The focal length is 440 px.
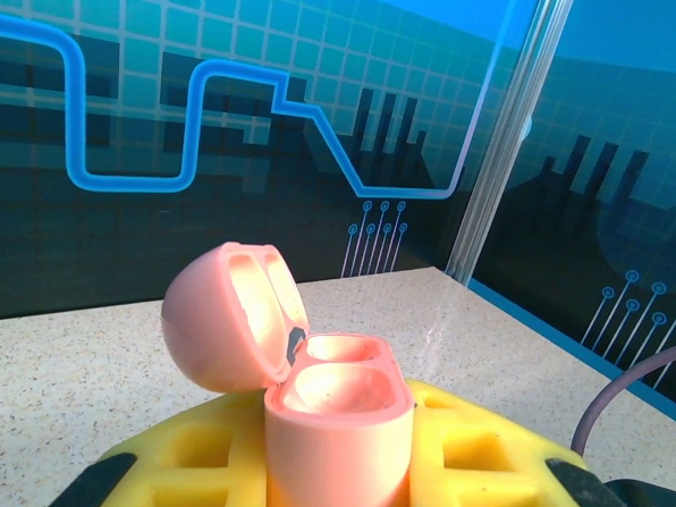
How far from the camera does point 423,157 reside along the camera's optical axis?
718 millimetres

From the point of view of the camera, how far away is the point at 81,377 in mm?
409

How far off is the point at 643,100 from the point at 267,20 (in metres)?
0.535

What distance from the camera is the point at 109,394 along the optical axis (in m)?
0.399

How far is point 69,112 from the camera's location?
1.373 feet

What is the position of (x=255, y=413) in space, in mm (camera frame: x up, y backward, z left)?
(-27, -75, 14)

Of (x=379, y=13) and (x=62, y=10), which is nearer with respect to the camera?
(x=62, y=10)

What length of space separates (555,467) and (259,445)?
43 millimetres

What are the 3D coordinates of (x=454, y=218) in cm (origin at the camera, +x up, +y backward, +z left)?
(6.6, -83.3, -21.9)

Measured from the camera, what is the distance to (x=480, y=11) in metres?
0.652

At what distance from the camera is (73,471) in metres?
0.325

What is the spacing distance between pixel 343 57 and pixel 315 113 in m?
0.079

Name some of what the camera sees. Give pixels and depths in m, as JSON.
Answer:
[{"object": "case", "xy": [338, 434], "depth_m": 0.053}]

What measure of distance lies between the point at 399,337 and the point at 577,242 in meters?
0.350

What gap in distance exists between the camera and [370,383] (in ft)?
0.244

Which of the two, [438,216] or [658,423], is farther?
[438,216]

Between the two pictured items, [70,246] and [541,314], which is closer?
[70,246]

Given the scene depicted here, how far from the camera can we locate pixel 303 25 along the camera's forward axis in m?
0.513
